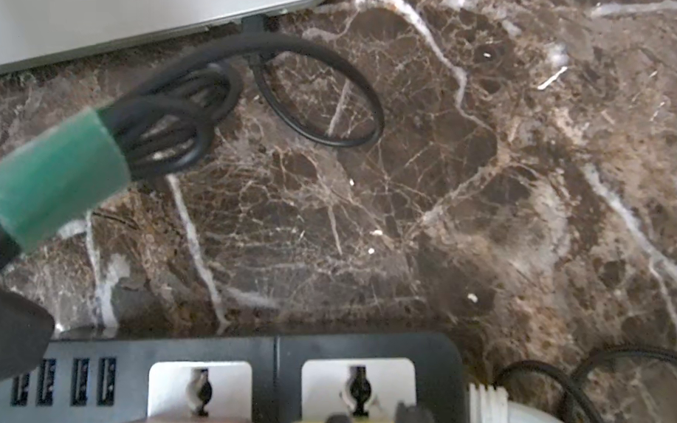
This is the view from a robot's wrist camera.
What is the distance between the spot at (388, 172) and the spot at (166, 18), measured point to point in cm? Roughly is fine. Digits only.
11

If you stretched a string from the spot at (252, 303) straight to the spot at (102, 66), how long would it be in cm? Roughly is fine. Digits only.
12

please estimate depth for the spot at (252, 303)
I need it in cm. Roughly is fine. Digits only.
19

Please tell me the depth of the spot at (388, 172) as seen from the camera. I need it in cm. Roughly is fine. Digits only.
18

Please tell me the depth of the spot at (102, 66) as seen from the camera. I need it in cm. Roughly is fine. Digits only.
22

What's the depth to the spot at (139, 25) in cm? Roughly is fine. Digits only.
20

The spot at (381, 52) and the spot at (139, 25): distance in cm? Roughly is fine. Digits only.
10

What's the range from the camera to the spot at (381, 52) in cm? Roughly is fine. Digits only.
19

